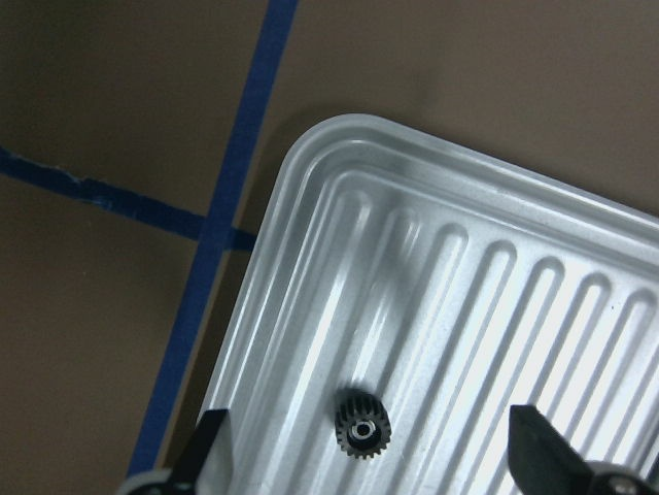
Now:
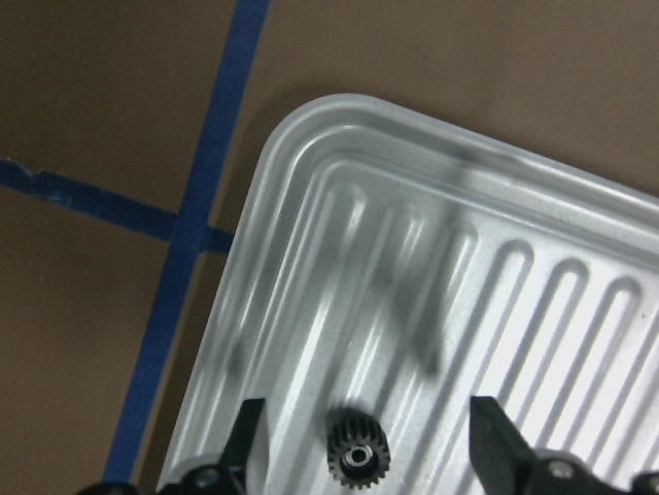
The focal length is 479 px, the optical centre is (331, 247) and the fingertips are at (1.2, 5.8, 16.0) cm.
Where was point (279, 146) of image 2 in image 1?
[297, 158]
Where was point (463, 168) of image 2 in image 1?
[456, 178]
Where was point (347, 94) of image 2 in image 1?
[356, 114]
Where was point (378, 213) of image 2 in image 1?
[381, 217]
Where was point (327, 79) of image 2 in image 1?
[338, 101]
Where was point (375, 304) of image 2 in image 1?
[378, 296]
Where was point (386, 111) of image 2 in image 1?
[389, 129]
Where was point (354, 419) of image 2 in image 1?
[359, 398]
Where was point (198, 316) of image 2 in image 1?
[221, 307]
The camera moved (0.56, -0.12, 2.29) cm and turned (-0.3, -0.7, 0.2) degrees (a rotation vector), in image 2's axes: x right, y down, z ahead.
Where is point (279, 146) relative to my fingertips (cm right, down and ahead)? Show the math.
Match in image 1: (297, 158)
Lens distortion: small
With the camera's turn undone = (297, 158) rotated by (0.3, 0.7, -0.2) degrees = (303, 156)
Shift in x = 303 − 279 = 24 px
Pixels from centre = 303 − 331 = -28 px
Depth = (focal length × move right − pixels from centre × move ahead) / shift = (479 × 0.56 − (-28) × 2.29) / 24 = (268.24 − (-64.12)) / 24 = 332.36 / 24 = 13.8 cm
Right of the camera = (x − centre x) × depth / focal length = (279 − 331) × 13.8 / 479 = -1.5 cm
Down from the camera = (y − centre y) × depth / focal length = (146 − 247) × 13.8 / 479 = -2.9 cm
Offset = (right, down, depth) − fingertips = (-1.5, -2.9, 13.8) − (1.2, 5.8, 16.0) = (-2.7, -8.7, -2.2) cm
Between the fingers? no
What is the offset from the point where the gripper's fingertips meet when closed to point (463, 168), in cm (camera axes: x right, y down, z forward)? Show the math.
Match in image 1: (456, 178)
Lens distortion: small
With the camera's turn undone = (456, 178) rotated by (0.3, 0.7, -0.2) degrees = (462, 175)
Shift in y = 175 − 168 = 7 px, too small to triangulate
Estimated depth ≈ 15.5 cm
Right of the camera = (x − centre x) × depth / focal length = (463 − 331) × 15.5 / 479 = 4.3 cm
Down from the camera = (y − centre y) × depth / focal length = (168 − 247) × 15.5 / 479 = -2.6 cm
Offset = (right, down, depth) − fingertips = (4.3, -2.6, 15.5) − (1.2, 5.8, 16.0) = (3.1, -8.4, -0.5) cm
Between the fingers? no
